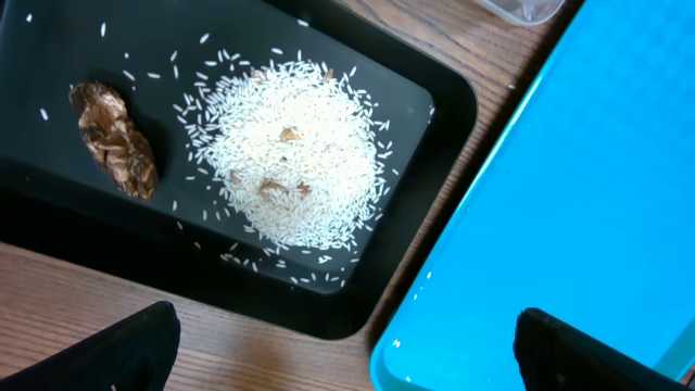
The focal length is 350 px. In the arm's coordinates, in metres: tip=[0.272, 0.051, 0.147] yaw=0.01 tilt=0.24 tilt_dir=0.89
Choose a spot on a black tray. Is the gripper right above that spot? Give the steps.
Black tray: at (71, 218)
Where the gripper would land: (314, 187)
Offset right in the picture ≈ -0.152 m
Offset up in the picture ≈ -0.016 m
Picture right, in the arm's axes = (cos(yaw), sin(yaw)) = (cos(0.01), sin(0.01)) = (1.000, 0.010)
Picture up, in the arm's axes = (-sin(yaw), cos(yaw)) = (-0.010, 1.000)
Move = offset right × picture right + offset up × picture up = -0.152 × (1.000, 0.010) + (-0.016) × (-0.010, 1.000) = (-0.152, -0.018) m
Target = tip + move = (0.272, 0.051) + (-0.152, -0.018) = (0.120, 0.033) m
Distance to move = √((-0.152)² + (-0.018)²) = 0.153 m
Lined up (within 0.02 m)? 0.153 ≥ 0.02, so no
